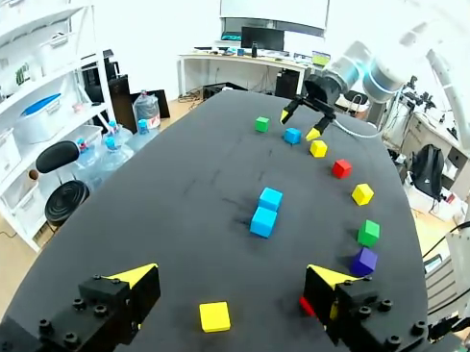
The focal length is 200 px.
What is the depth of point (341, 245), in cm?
28.7
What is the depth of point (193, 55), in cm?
232.0
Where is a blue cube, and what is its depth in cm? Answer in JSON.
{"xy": [263, 220], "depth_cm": 28.4}
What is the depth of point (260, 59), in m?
2.06
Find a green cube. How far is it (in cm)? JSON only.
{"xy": [370, 230], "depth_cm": 27.2}
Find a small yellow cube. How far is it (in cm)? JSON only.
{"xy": [319, 146], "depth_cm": 44.3}
